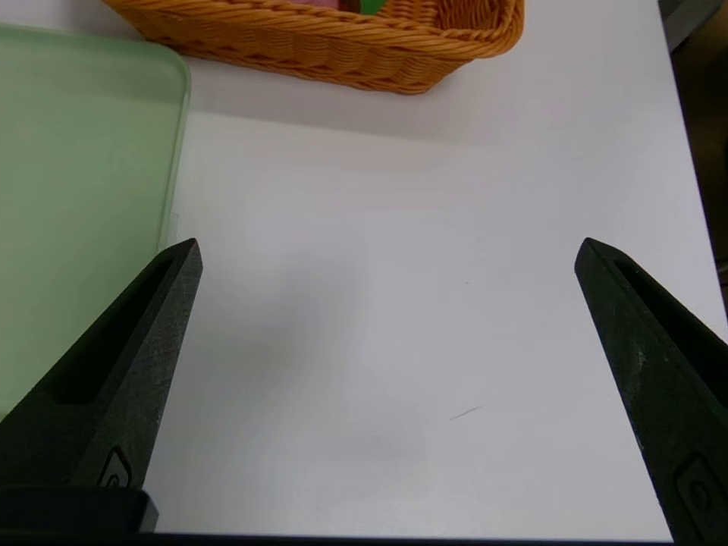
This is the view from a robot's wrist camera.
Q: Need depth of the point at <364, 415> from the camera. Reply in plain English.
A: Somewhere near 11.9 inches.
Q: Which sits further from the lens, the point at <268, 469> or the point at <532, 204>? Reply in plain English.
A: I'd go with the point at <532, 204>.
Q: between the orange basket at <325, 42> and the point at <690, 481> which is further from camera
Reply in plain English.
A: the orange basket at <325, 42>
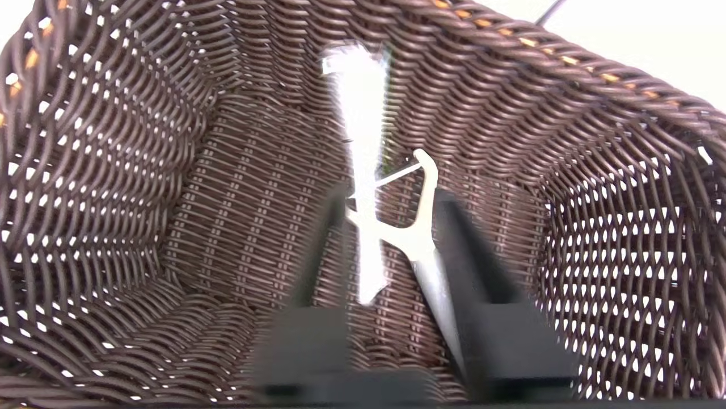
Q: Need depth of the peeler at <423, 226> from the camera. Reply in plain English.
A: Somewhere near 8.8 inches.
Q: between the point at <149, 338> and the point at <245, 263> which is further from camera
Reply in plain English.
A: the point at <245, 263>
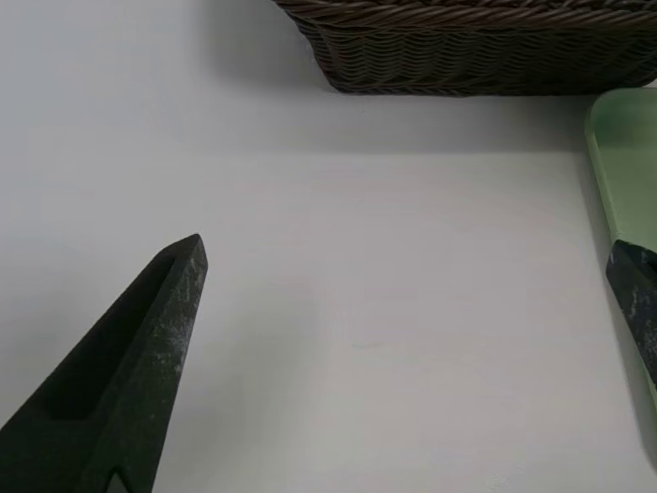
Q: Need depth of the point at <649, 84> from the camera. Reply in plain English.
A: Somewhere near 14.9 inches.
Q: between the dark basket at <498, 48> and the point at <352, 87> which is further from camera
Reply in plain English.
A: the point at <352, 87>
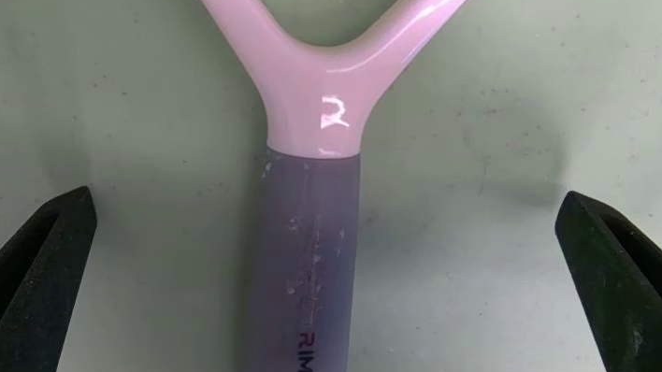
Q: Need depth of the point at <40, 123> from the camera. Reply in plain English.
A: Somewhere near 4.8 inches.
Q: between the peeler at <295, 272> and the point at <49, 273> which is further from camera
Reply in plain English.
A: the peeler at <295, 272>
